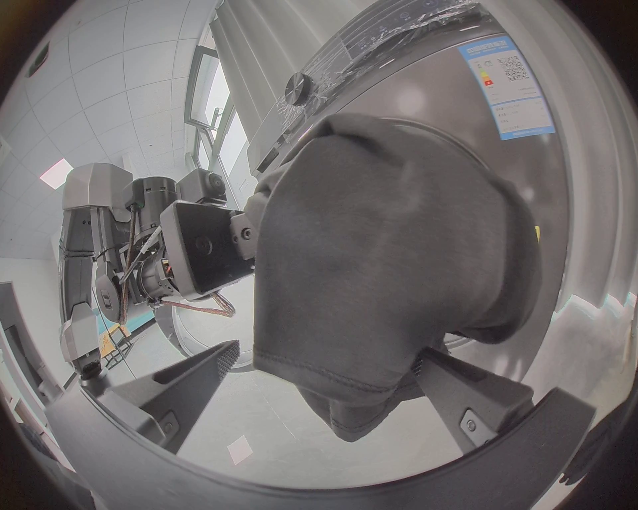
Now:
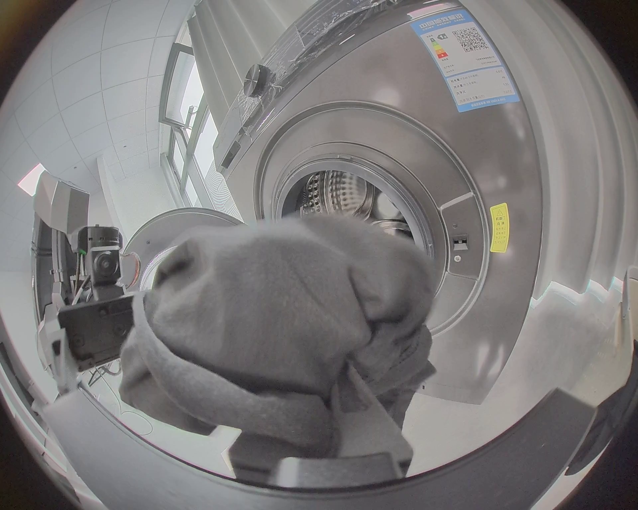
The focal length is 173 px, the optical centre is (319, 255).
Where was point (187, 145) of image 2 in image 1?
[213, 145]
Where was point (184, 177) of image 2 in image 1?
hidden
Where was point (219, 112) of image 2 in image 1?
[247, 116]
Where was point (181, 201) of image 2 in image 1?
hidden
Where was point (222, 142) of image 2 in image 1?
[257, 148]
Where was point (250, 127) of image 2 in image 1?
[290, 134]
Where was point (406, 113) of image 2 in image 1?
[450, 135]
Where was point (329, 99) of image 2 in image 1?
[375, 115]
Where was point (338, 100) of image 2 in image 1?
[384, 117]
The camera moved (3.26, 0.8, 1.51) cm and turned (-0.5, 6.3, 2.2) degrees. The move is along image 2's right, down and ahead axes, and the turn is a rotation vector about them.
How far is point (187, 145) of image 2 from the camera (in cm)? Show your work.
In image 1: (213, 145)
Lens distortion: too large to triangulate
Depth ≈ 184.8 cm
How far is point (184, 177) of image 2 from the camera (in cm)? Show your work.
In image 1: hidden, so can't triangulate
Depth ≈ 251.9 cm
